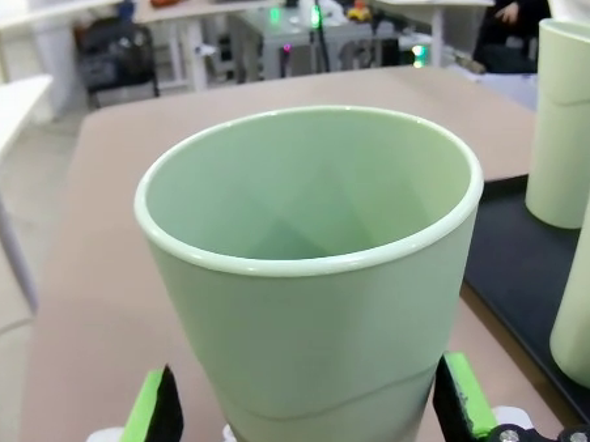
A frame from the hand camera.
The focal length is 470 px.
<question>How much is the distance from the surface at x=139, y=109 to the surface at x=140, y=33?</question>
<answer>That's roughly 2236 millimeters.</answer>
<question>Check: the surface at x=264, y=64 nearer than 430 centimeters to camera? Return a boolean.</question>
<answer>True</answer>
